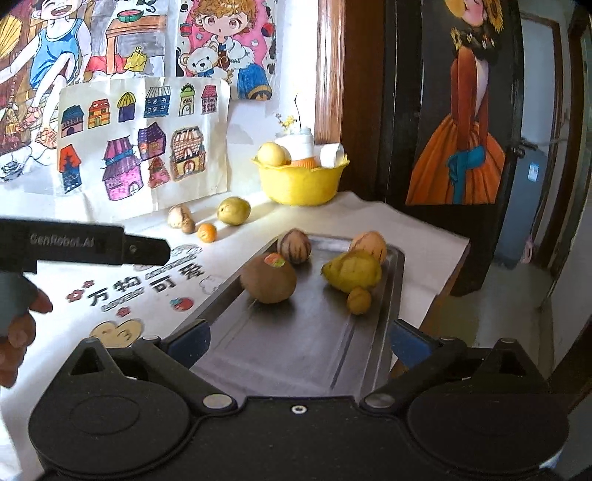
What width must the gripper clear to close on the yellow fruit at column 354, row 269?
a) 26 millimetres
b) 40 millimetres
b) 40 millimetres
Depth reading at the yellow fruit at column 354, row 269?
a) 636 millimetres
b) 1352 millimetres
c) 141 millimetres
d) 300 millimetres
d) 300 millimetres
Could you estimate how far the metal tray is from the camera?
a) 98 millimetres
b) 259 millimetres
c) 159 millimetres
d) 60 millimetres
b) 259 millimetres
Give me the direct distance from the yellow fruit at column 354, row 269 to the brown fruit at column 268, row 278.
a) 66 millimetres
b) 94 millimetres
b) 94 millimetres
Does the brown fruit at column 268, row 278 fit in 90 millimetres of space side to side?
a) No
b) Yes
b) Yes
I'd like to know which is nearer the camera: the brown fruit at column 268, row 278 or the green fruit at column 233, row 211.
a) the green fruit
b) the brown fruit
b) the brown fruit
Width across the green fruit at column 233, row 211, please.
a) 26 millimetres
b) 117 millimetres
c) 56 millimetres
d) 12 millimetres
c) 56 millimetres
